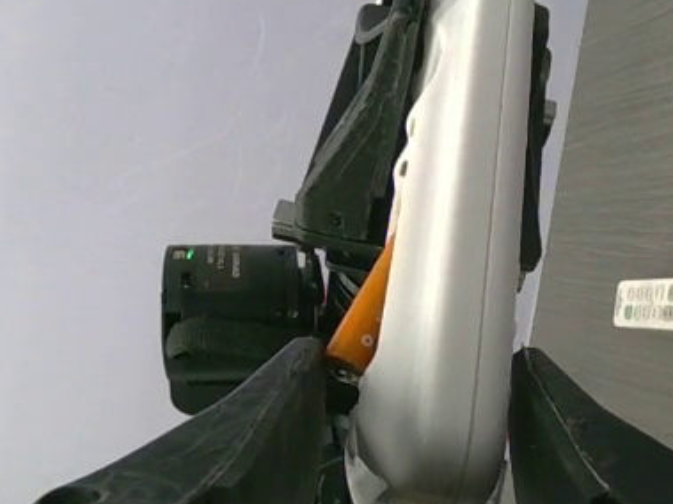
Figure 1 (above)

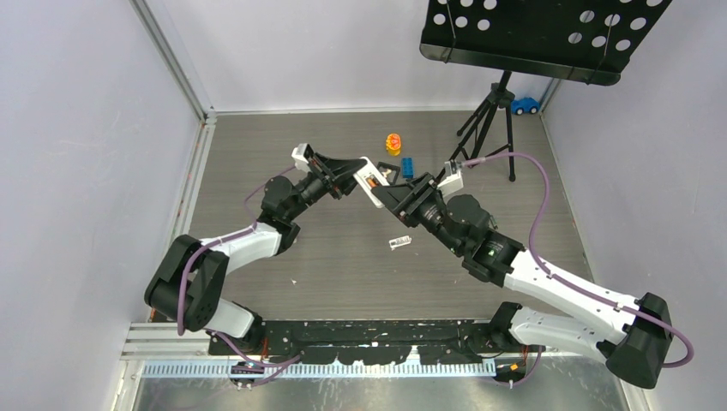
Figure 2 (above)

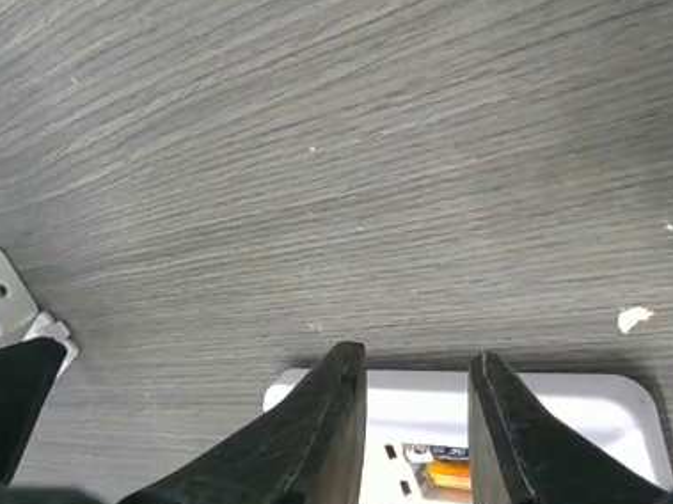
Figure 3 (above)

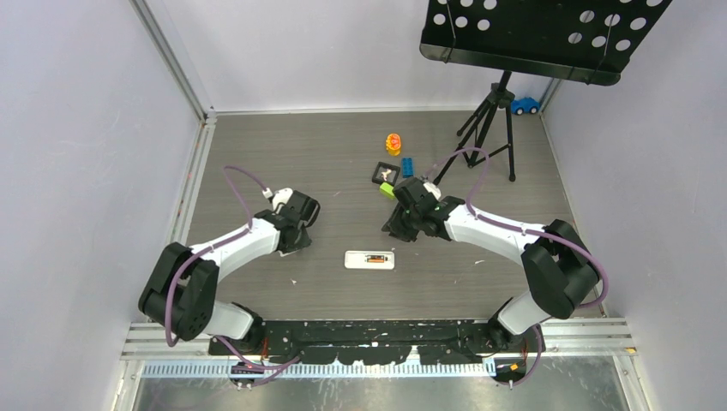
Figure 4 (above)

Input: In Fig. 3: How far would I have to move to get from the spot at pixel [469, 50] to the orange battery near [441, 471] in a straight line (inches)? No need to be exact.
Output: approximately 5 inches
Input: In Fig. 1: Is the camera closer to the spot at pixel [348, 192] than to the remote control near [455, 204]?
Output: no
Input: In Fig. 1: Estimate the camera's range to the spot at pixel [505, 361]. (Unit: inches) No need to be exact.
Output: approximately 5 inches
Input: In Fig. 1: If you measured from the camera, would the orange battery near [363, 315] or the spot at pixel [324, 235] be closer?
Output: the orange battery near [363, 315]
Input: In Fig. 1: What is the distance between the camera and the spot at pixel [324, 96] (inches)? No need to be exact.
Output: approximately 31 inches
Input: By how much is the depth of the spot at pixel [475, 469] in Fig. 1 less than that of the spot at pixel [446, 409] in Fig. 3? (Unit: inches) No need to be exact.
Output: 4 inches
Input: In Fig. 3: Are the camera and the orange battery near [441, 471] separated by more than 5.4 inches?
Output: yes
